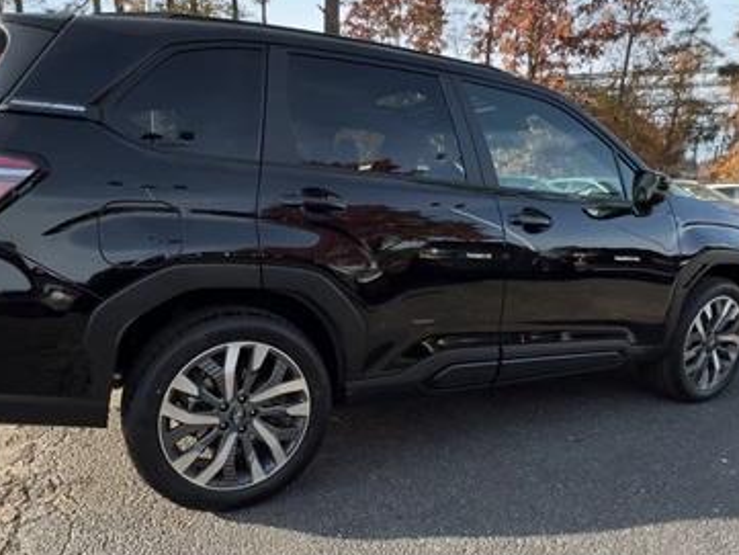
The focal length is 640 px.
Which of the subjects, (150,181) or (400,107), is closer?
(150,181)

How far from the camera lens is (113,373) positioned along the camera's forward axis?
93.7 inches

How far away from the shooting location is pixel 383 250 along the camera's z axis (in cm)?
272

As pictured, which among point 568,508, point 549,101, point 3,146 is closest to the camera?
point 3,146

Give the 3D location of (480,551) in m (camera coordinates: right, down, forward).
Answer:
(0.41, 1.03, 2.41)

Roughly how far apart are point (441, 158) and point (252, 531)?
5.85ft

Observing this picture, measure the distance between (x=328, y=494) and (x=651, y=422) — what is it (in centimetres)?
199

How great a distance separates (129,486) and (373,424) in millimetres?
1308

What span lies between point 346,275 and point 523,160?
1.21m

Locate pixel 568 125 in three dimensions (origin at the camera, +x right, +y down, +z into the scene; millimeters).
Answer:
(1034, -789, 3480)

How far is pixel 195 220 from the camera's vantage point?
2358 mm

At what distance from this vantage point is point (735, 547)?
254 cm

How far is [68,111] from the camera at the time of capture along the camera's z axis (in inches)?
87.8

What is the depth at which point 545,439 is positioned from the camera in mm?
3369

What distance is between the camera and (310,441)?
2.68m

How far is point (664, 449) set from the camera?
3342mm

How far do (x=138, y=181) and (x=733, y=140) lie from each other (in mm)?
21768

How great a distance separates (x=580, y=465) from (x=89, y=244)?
7.89ft

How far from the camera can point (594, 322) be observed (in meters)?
3.49

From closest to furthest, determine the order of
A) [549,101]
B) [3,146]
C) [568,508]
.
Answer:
[3,146]
[568,508]
[549,101]

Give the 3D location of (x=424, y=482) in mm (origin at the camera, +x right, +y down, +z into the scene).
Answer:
(245, 921, 2875)

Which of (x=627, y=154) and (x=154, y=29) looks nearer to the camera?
(x=154, y=29)

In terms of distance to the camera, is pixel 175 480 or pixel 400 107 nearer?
pixel 175 480
